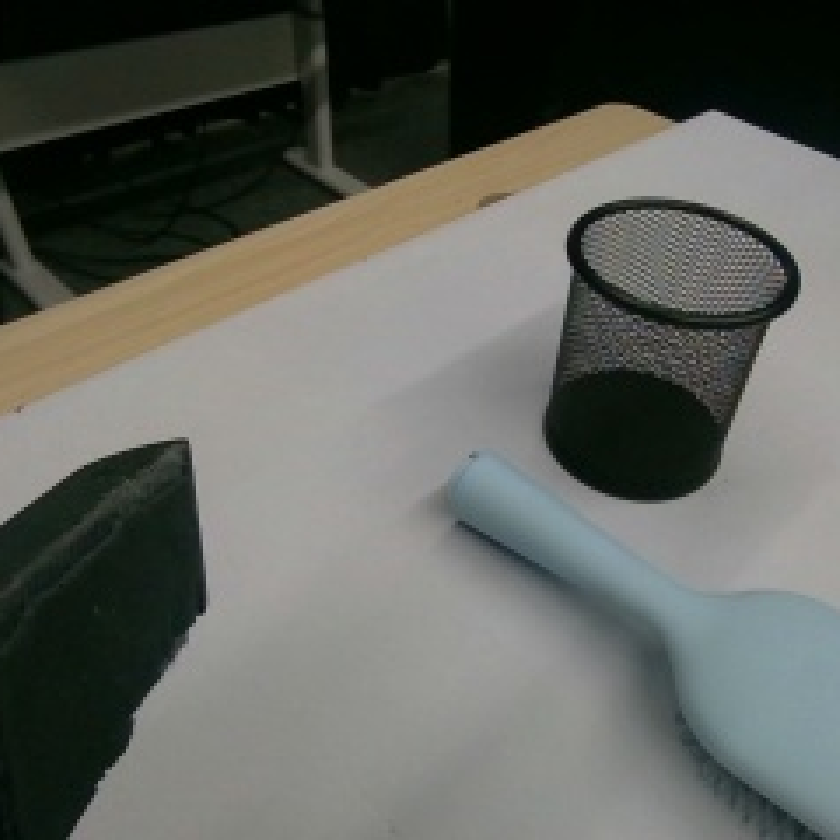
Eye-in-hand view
- If you trim the photo inward from its left edge, which gets cut off first, the brush handle at (505, 505) or the cup at (680, 271)?
- the brush handle
- Turn the photo upside down with a half-turn. Is the brush handle at (505, 505) then to the left or right of the cup at (680, 271)?
- right
